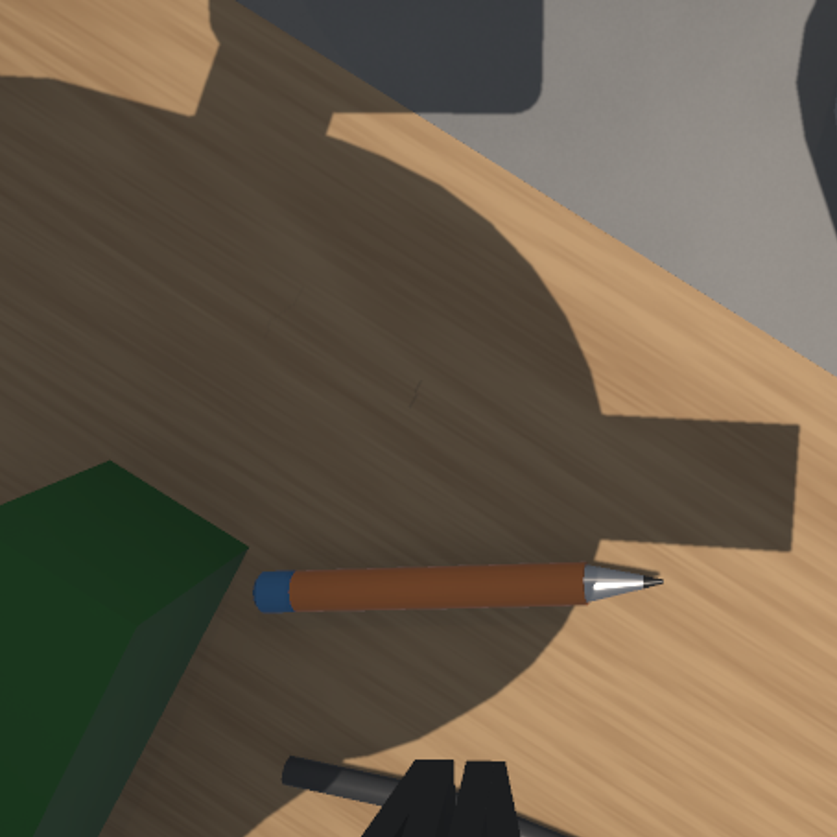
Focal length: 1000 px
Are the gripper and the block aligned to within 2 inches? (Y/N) N
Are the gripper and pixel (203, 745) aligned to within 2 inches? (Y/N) N
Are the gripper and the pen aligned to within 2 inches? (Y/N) Y
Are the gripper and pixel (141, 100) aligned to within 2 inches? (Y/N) N
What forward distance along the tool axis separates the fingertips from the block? Around 3.3 inches to go.
